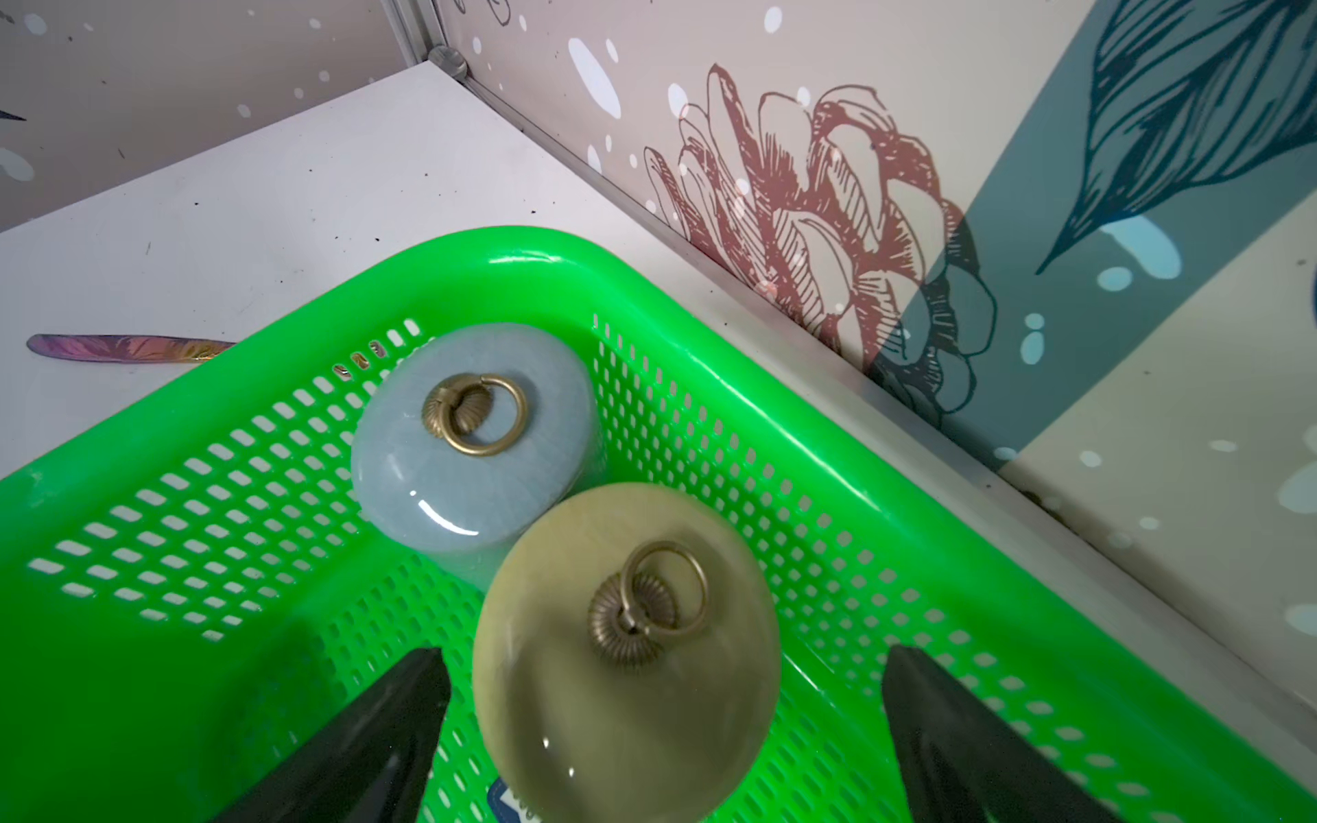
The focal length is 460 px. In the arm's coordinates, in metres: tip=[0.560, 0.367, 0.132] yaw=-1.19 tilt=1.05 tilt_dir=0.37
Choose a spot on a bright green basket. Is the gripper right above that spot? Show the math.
Bright green basket: pixel (208, 598)
Where the gripper would land: (660, 677)
Error right in the image ≈ -0.173 m
Error up in the image ≈ 0.028 m
Image right, in the arm's axes = (cos(yaw), sin(yaw)) = (cos(-1.19), sin(-1.19)) = (0.372, -0.928)
Image up, in the arm's axes = (-sin(yaw), cos(yaw)) = (0.928, 0.372)
Move = error right * image right + error up * image up = -0.173 * (0.372, -0.928) + 0.028 * (0.928, 0.372) = (-0.038, 0.171) m
Target = tip + move = (0.560, 0.367) + (-0.038, 0.171) = (0.522, 0.538) m
Length of the move = sqrt((-0.038)^2 + 0.171^2) = 0.175 m
Lined up (within 0.02 m)? 0.175 >= 0.02, so no
